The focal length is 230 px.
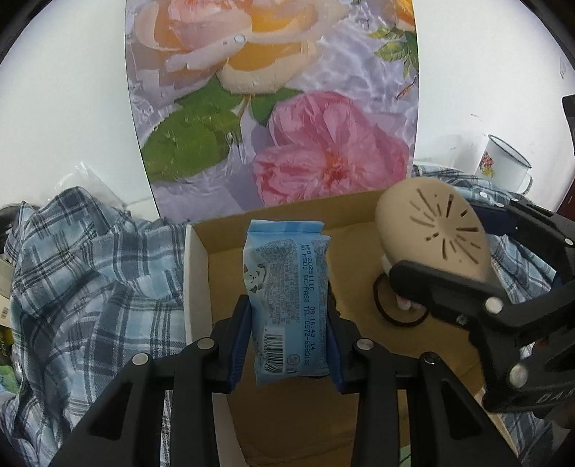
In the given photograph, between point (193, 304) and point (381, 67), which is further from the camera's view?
point (381, 67)

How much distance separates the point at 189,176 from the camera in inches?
7.84

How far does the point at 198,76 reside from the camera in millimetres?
150

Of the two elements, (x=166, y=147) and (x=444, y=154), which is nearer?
(x=166, y=147)

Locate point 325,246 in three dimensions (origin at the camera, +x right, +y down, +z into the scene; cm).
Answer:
(1.7, 0.6, 10.0)

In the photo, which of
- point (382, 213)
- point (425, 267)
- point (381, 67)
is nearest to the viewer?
point (425, 267)

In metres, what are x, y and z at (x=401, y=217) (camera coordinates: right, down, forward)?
(0.054, -0.008, 0.098)

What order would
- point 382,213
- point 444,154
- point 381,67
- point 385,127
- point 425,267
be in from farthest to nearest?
point 444,154 > point 385,127 > point 381,67 > point 382,213 > point 425,267

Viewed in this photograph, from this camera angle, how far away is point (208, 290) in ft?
0.541

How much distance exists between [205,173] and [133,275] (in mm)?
114

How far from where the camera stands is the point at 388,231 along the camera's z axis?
0.319 feet

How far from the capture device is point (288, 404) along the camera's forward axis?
0.375 ft

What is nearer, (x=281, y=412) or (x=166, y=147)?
(x=281, y=412)

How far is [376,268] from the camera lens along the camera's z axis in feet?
0.597

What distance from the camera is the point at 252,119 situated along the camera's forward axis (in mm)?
182

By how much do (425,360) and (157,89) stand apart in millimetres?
255

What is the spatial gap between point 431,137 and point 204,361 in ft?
1.393

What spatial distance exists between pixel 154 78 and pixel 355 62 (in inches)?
7.26

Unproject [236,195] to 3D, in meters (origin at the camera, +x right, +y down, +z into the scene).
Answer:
(-0.051, -0.039, 0.220)

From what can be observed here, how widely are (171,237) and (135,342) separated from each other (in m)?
0.097

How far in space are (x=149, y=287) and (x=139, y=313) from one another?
0.085ft

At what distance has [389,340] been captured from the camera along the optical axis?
0.465ft

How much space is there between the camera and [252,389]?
12.1cm
